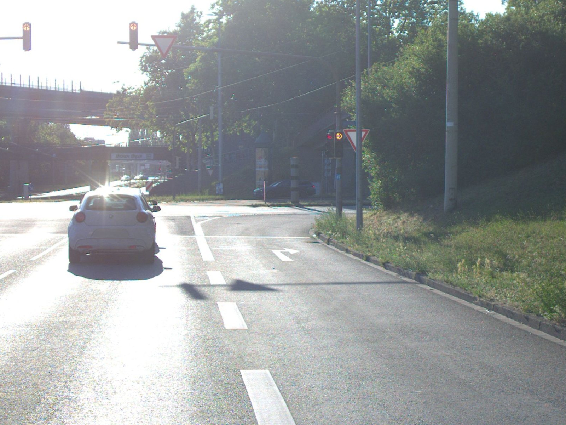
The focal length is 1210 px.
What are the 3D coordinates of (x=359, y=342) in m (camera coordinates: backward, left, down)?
(-12.46, -0.78, 1.32)

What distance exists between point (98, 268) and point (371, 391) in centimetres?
1339

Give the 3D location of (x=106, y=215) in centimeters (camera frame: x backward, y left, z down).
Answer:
(-2381, 347, 7)

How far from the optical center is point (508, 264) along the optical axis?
2208 cm

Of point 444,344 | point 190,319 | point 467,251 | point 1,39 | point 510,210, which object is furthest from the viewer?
point 1,39

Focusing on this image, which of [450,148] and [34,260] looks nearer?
[34,260]

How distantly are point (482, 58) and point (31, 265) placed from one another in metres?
20.6

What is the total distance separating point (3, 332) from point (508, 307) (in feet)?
20.9

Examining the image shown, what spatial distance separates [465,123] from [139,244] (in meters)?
13.0

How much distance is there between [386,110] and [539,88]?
6.94m

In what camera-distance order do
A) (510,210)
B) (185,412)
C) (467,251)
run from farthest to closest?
(510,210) > (467,251) > (185,412)

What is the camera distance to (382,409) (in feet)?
28.4

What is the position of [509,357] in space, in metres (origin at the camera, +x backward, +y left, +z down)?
(-11.37, -2.12, 1.35)

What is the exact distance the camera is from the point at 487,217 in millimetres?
30454

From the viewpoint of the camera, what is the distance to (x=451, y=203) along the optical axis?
3570 cm

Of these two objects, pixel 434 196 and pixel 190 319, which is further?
pixel 434 196

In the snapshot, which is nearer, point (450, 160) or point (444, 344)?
point (444, 344)

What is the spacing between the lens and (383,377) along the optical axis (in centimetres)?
997

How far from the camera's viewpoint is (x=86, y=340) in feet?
40.0

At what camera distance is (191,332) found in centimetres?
1304

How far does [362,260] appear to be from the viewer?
25431 millimetres

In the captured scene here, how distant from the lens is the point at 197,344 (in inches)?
472

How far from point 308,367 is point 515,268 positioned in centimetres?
1123
